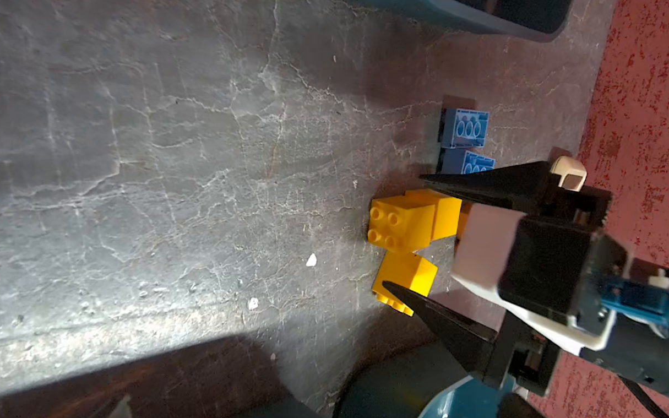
i need the depth for the spot at (147, 83) About 6.1 inches.
Estimate how far from the lens the loose blue bricks at (464, 128) is. About 13.3 inches.
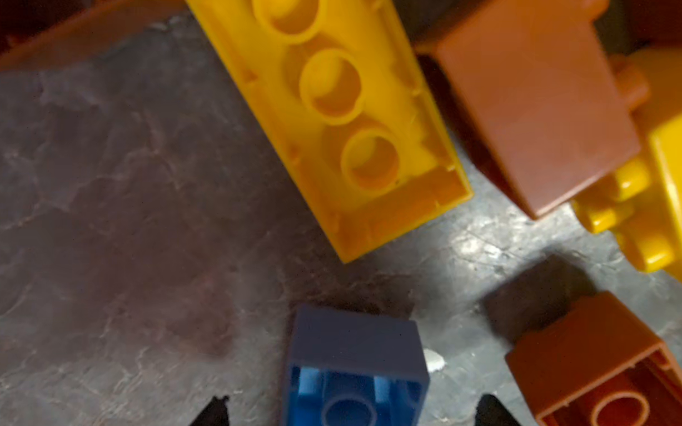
i need the depth for the spot at (352, 235) About 3.3 inches.
Estimate how far from the lens the spot at (101, 163) is. About 3.6 inches.
